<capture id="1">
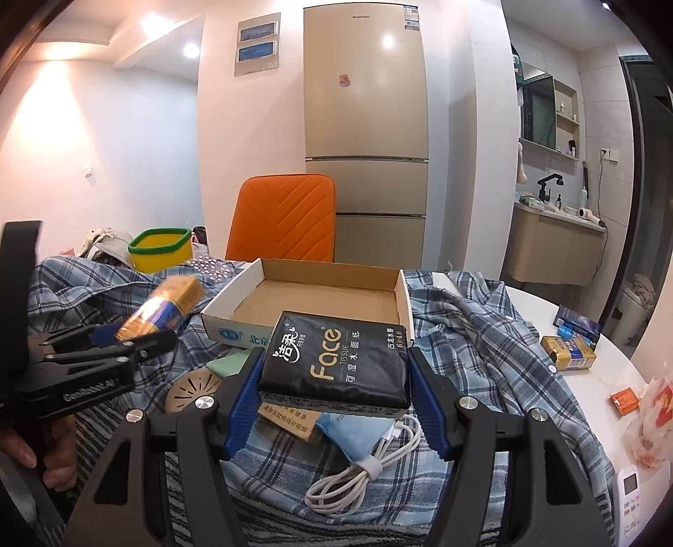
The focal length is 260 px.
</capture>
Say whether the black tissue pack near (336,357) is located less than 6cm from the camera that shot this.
Nope.

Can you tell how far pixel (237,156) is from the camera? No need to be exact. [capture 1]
147cm.

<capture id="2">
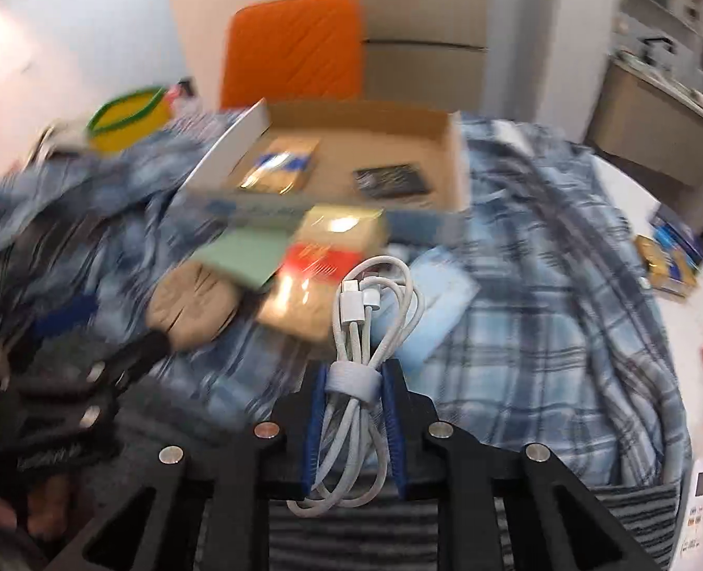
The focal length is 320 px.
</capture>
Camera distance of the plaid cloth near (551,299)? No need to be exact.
21cm.

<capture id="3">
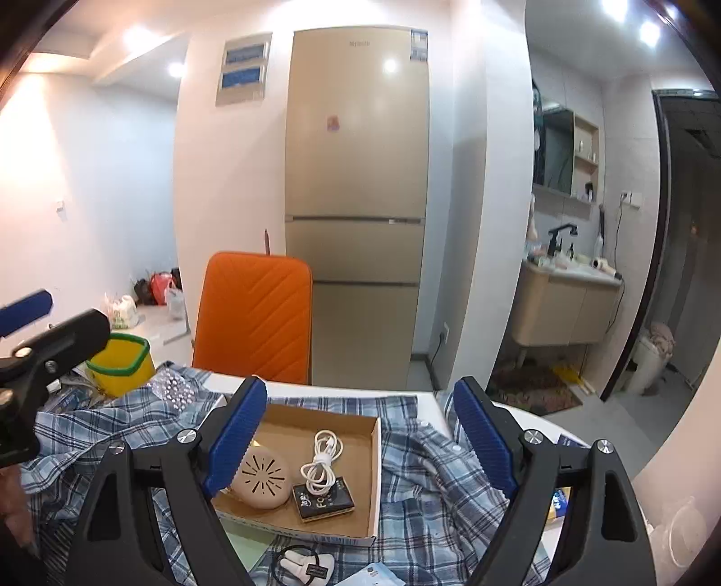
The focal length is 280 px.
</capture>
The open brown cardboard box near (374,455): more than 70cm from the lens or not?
Nope.

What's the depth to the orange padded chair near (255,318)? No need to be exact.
66cm.

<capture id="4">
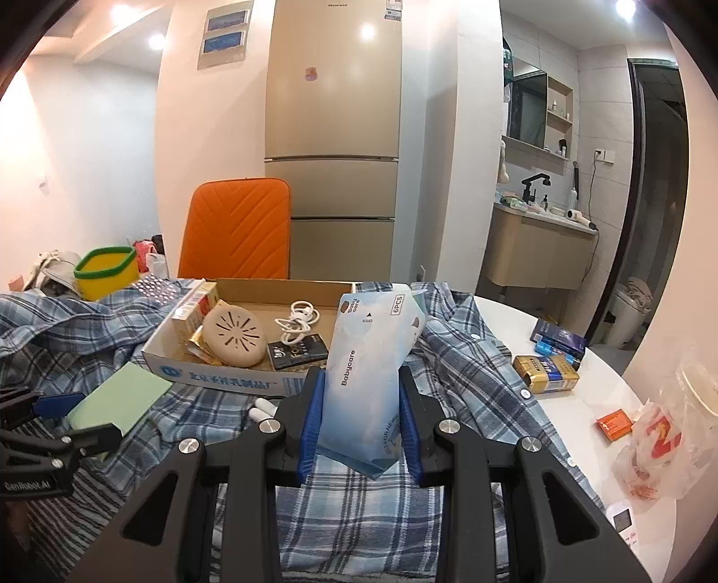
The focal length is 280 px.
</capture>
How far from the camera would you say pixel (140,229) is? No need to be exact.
240cm.

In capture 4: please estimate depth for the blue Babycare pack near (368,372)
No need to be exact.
11cm.

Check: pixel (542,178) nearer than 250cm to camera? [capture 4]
Yep.

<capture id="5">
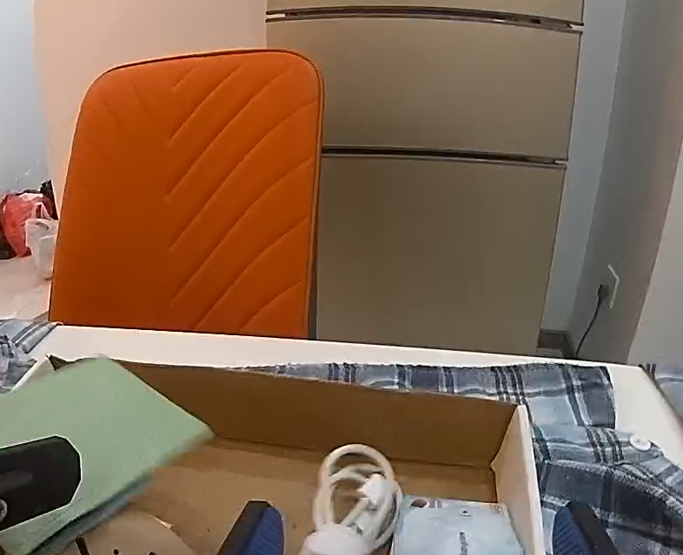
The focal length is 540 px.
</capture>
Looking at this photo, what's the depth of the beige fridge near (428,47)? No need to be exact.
80cm.

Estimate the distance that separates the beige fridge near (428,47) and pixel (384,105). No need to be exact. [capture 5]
12cm.

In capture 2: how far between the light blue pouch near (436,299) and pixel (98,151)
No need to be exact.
52cm.

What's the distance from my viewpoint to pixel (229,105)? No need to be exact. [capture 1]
131cm.

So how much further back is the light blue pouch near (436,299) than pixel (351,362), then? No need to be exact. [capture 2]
8cm.

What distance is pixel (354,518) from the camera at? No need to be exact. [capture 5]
19cm.

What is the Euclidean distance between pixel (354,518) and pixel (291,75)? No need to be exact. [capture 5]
40cm.

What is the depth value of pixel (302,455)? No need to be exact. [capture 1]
17cm.

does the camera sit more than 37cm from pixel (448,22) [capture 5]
Yep.

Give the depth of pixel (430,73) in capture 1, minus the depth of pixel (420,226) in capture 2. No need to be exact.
88cm.

